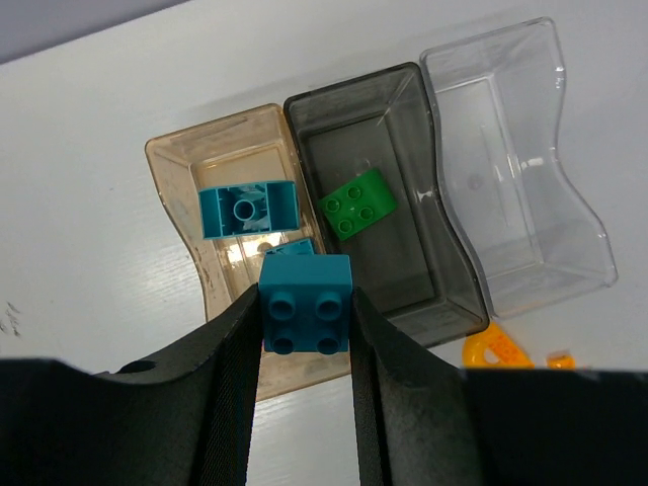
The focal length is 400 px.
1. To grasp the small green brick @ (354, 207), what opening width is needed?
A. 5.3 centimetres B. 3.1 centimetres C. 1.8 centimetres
B.
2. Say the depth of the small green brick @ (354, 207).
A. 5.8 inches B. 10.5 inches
B.
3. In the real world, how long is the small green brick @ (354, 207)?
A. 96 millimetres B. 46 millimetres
B.
